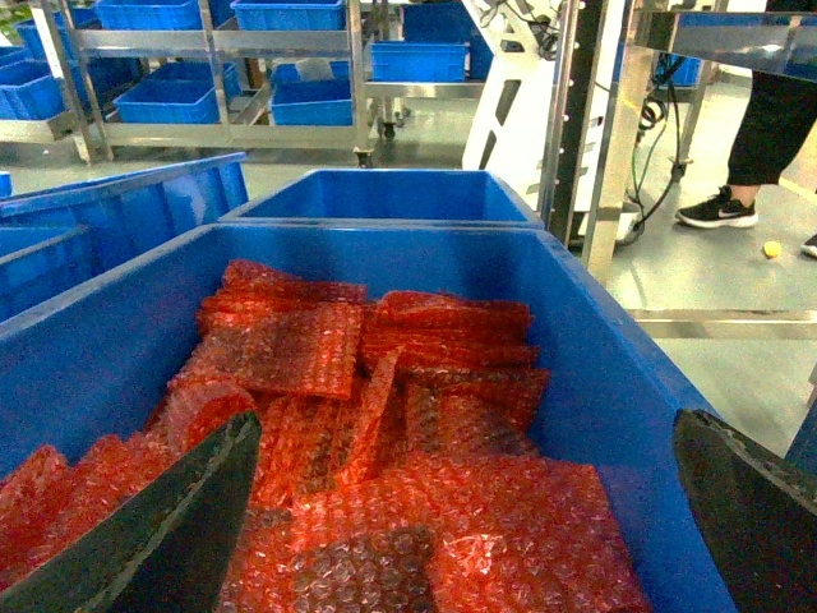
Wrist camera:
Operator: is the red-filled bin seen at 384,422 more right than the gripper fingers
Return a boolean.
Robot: False
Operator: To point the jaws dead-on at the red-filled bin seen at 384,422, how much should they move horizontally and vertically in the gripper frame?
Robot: 0.033 metres to the left; 0.156 metres down.
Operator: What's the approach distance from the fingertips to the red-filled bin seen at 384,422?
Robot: 0.177 metres.
